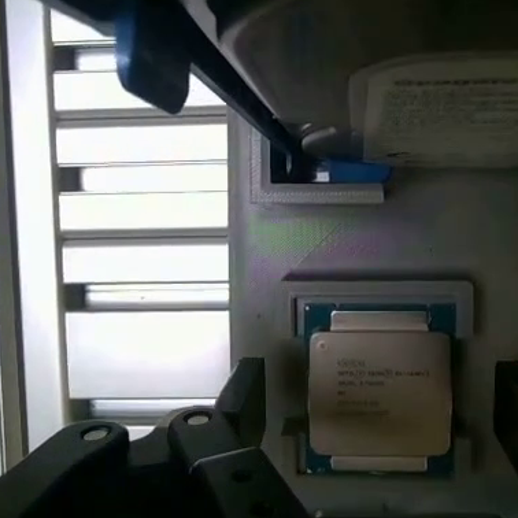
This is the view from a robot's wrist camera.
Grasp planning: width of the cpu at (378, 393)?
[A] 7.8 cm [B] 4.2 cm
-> [B]
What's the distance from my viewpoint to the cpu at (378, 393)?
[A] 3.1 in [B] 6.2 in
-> [B]
